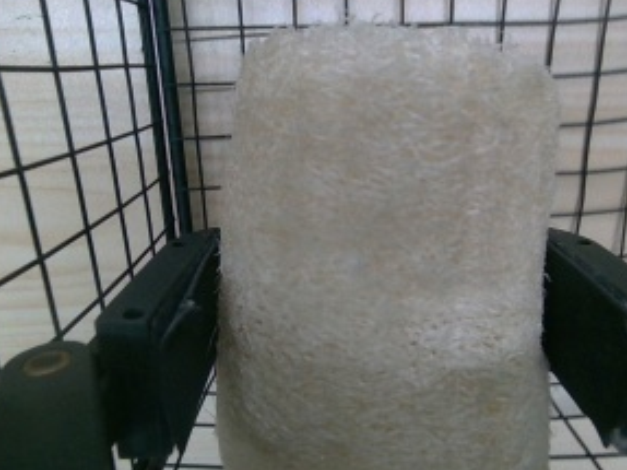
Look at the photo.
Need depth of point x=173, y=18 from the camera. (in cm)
It's 11.5 centimeters away.
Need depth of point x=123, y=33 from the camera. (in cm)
I'd say 10.8 centimeters.
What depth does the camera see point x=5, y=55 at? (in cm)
12.1 centimeters from the camera.
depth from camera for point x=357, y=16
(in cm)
Its depth is about 11.5 centimeters.
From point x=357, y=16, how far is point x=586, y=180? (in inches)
That's roughly 3.0 inches.
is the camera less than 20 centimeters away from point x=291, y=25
yes
